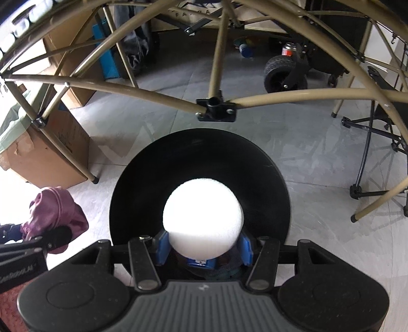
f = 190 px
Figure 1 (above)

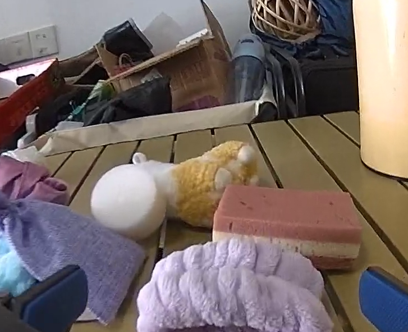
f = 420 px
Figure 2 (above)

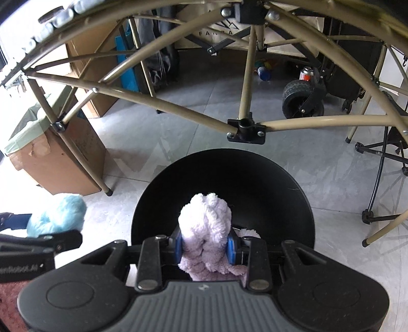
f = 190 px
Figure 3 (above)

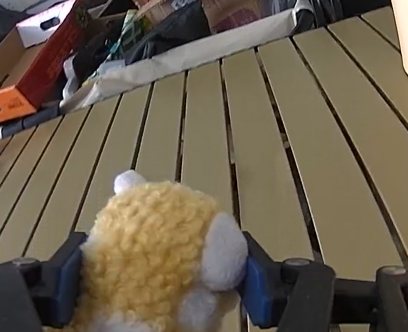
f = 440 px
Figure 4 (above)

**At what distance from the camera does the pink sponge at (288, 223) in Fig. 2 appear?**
Approx. 10.5 inches

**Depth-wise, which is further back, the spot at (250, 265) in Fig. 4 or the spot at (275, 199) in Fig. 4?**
The spot at (275, 199) in Fig. 4

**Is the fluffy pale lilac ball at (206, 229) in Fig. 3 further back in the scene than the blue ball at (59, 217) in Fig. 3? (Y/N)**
N

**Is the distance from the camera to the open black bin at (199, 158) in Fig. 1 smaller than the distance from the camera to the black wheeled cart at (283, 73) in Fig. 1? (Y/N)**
Y

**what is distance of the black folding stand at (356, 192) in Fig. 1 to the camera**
Approx. 17.7 inches

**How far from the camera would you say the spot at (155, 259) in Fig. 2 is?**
Approx. 13.2 inches

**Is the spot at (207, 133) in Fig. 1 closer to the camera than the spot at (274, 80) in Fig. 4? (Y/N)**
Y

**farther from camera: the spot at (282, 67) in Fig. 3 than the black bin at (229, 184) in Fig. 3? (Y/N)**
Y

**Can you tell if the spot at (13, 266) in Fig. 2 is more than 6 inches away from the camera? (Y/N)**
Y

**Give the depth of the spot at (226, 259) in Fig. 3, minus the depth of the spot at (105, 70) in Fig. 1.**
-27.1 inches

